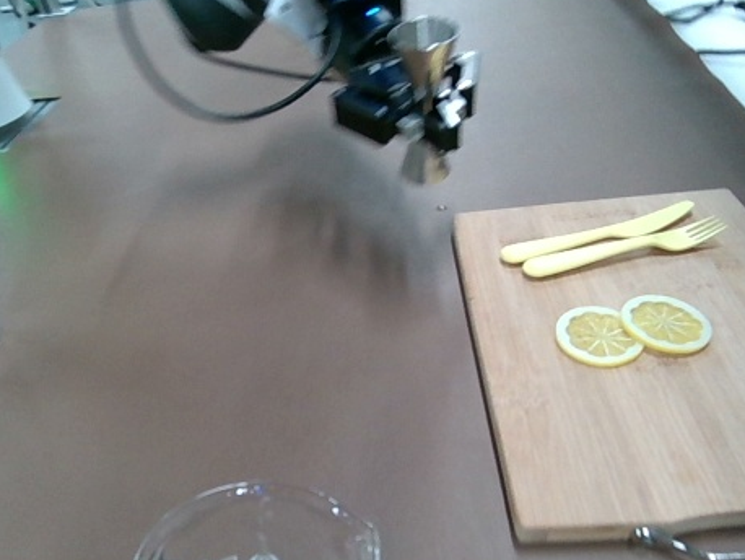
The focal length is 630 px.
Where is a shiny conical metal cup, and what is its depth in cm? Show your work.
Location: (423, 41)
Opposite edges: (406, 71), (452, 46)
Apparent span = sqrt((452 - 406)**2 + (71 - 46)**2) = 52 px
True span ~ 3.4 cm
Depth = focal length * true span / apparent span = 630 * 3.4 / 52 = 41.2 cm
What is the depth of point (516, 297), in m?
0.480
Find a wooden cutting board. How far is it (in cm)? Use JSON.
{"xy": [711, 438], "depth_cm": 36.5}
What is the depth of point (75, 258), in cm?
64.5
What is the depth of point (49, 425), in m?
0.473
